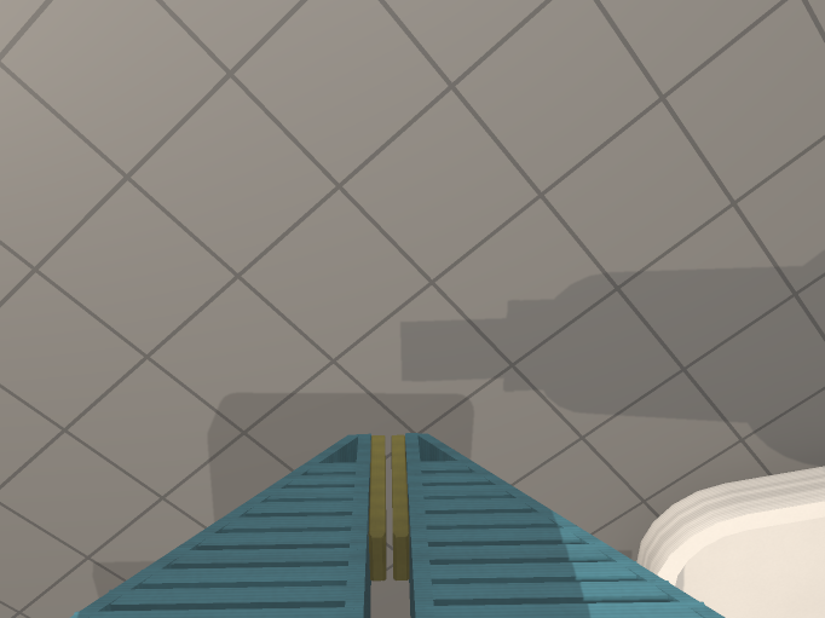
If the end effector should aim straight at the spot at (189, 134), what in-plane move is needed?
3.9 cm left; 4.5 cm up
For alignment with the spot at (48, 279), what lateral step should the arm take?
7.3 cm left
Is the spot at (801, 316) left or right of the gripper, and by how much?
9.9 cm right
Guess how far the spot at (48, 279) is from the lens.
14.9 cm
how far till the fingertips are even with the spot at (801, 316)
5.2 cm
For alignment with the spot at (48, 279), how much vertical motion in the tool frame does the gripper need?
1.4 cm up
